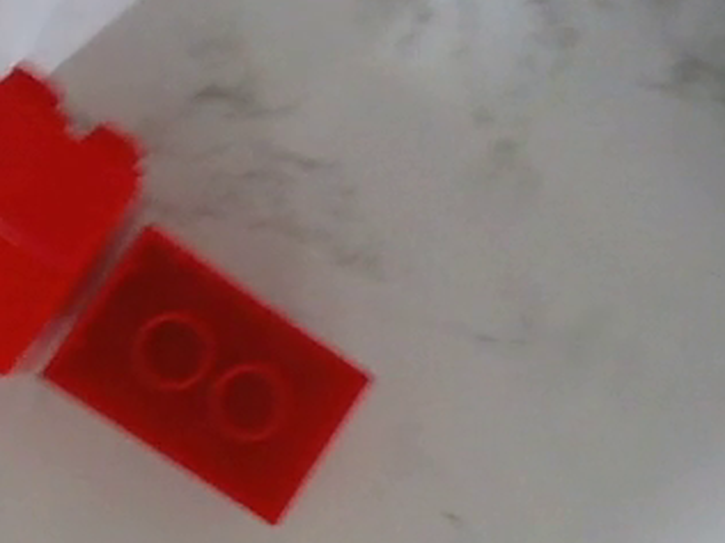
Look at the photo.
For horizontal centring in the photo, must the red lego at column 173, row 351 travel left or right?
right
Is the red lego at column 173, row 351 narrow enough to fit in a gripper that opens to 0.069 m?
yes
